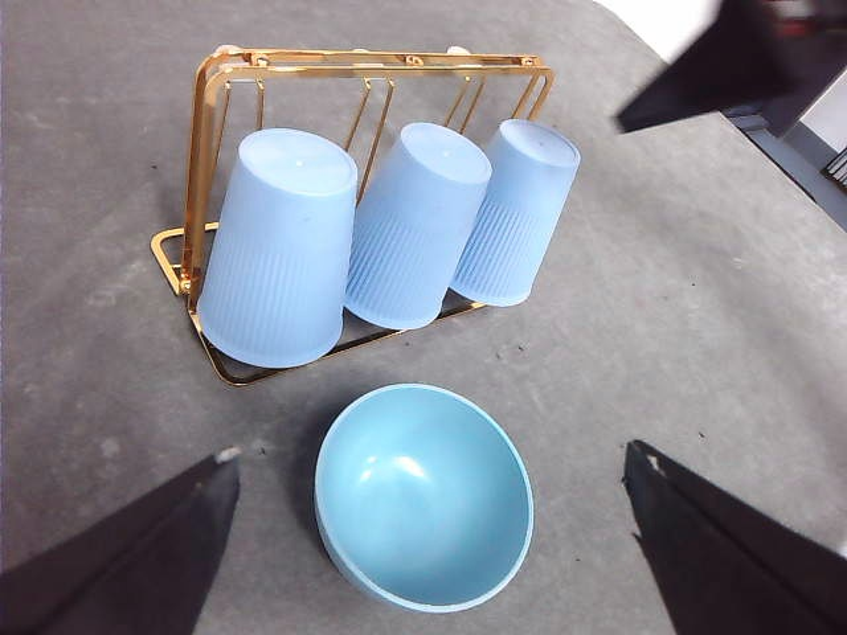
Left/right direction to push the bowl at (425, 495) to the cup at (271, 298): left.
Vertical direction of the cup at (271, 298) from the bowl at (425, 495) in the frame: up
